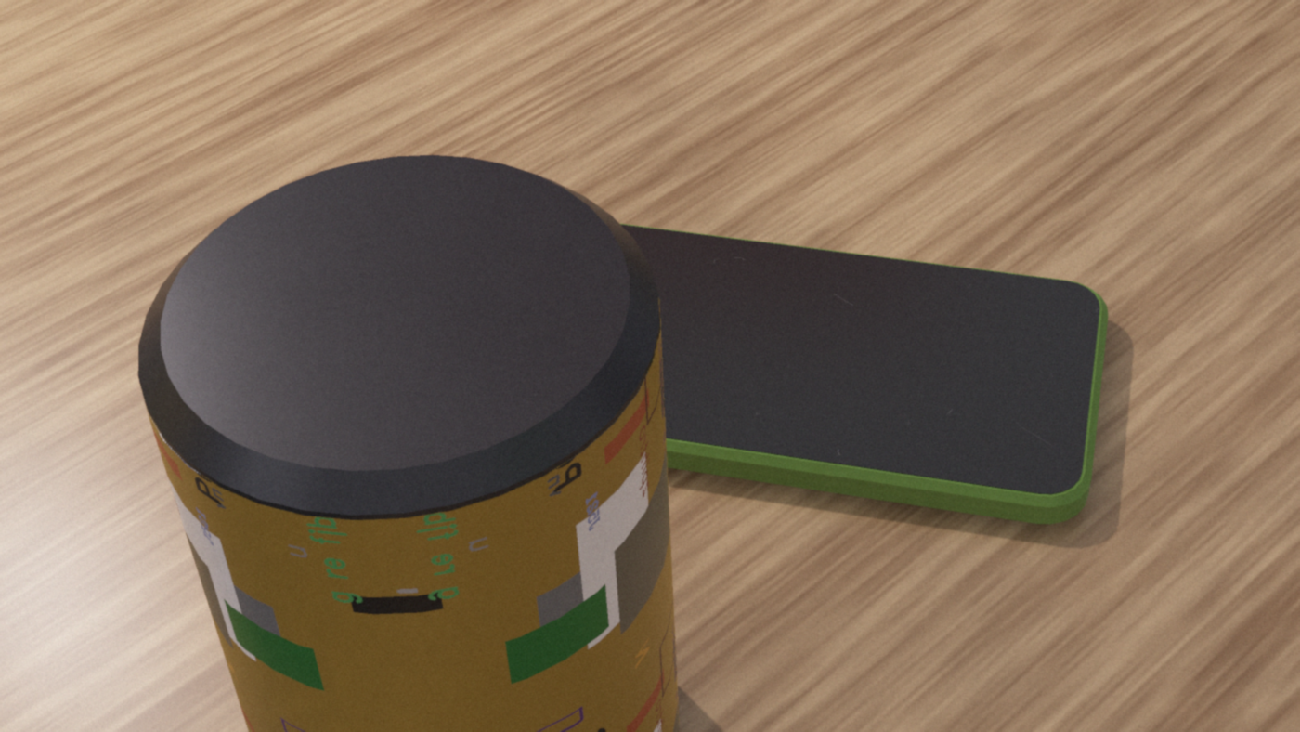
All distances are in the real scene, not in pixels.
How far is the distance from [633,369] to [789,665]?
4.49 inches

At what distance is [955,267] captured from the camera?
420 mm

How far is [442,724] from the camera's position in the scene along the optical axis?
27.3cm

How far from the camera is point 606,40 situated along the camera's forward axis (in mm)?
503

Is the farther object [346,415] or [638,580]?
[638,580]

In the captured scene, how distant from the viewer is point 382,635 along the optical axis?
0.850 feet

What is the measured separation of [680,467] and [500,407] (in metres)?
0.141

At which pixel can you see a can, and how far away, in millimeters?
[423, 453], 244 millimeters

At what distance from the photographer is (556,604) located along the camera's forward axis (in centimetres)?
26.5

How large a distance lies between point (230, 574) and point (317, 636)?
0.59 inches

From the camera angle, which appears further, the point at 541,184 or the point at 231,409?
the point at 541,184

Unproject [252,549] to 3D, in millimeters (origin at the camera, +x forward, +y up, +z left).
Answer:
(254, -25, 54)

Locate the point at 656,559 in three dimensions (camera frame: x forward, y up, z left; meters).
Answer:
(0.287, -0.029, -0.001)

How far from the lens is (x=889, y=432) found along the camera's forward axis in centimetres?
38.4

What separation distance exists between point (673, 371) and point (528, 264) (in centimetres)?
13.2

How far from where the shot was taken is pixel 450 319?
26.2 centimetres

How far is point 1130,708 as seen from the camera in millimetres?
343

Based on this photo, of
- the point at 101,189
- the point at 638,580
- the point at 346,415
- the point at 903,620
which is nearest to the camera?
the point at 346,415
